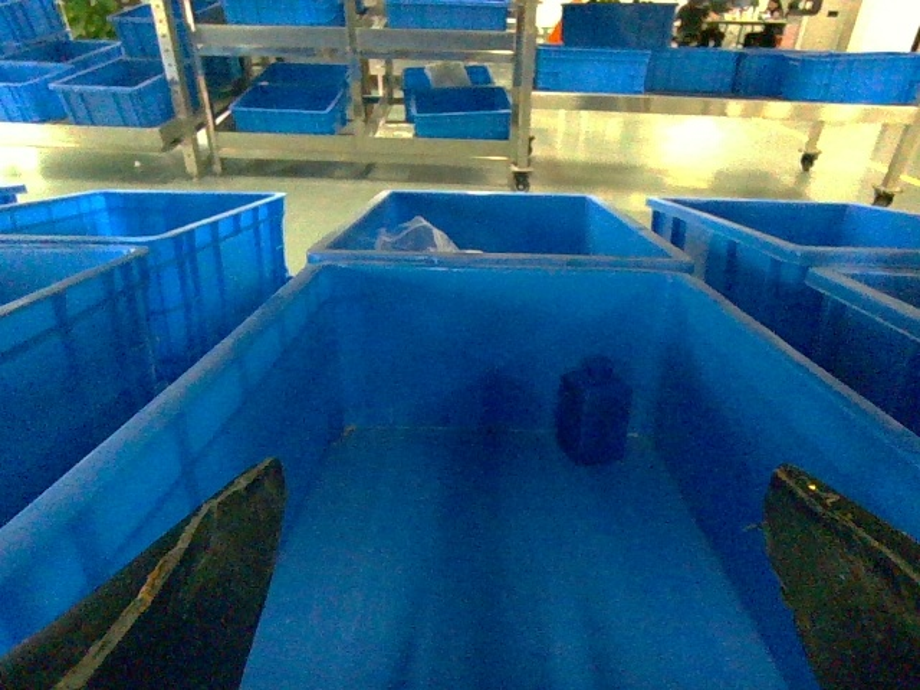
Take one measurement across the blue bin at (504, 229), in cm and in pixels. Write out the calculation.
Real span ≈ 34.2 cm
Endpoints: (346, 226), (652, 233)
Apparent span = √((652 - 346)² + (233 - 226)²) = 306 px
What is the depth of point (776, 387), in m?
0.33
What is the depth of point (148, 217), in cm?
94.8
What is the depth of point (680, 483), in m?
0.46
